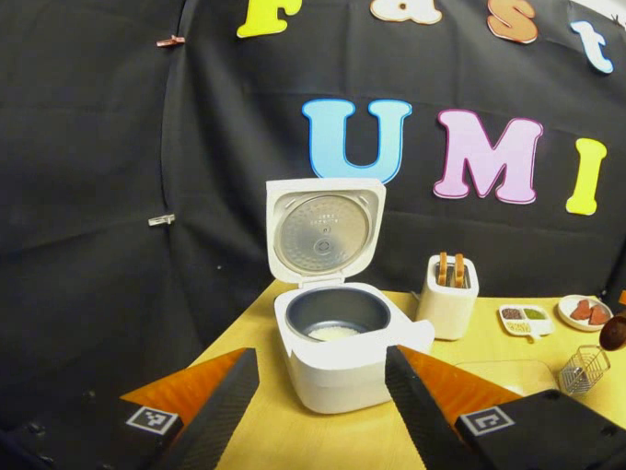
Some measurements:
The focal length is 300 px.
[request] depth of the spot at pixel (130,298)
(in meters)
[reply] 0.842m
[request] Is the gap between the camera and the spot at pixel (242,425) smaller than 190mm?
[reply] no
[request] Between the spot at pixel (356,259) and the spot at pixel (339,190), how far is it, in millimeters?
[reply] 206mm
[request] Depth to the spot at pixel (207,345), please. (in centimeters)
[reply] 114.4cm
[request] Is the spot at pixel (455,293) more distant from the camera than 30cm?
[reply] yes
